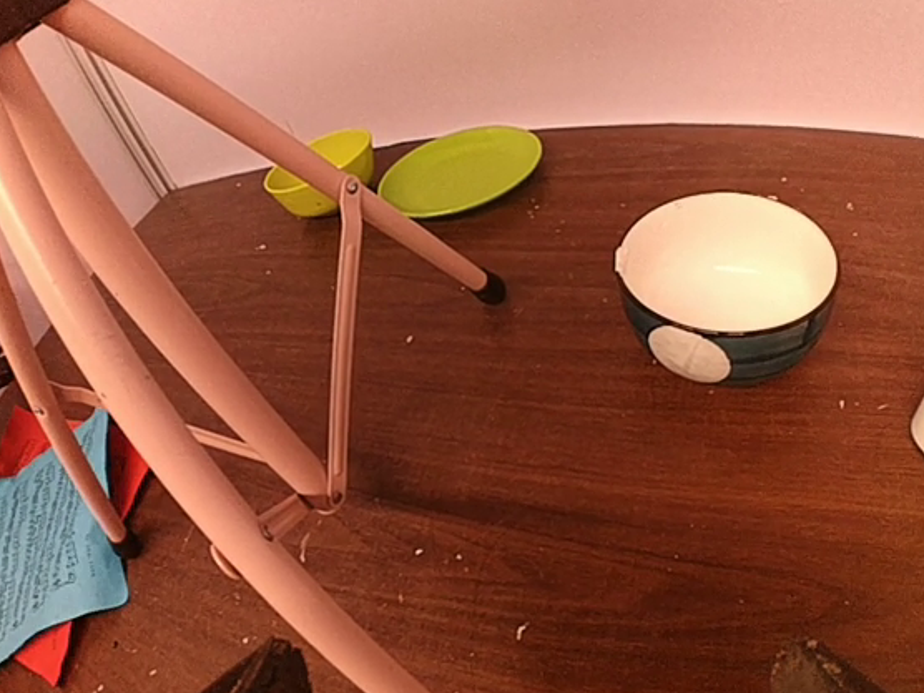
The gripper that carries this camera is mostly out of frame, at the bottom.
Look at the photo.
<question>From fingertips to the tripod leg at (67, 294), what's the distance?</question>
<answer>about 12.4 cm</answer>
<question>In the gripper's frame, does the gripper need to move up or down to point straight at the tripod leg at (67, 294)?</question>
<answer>up</answer>
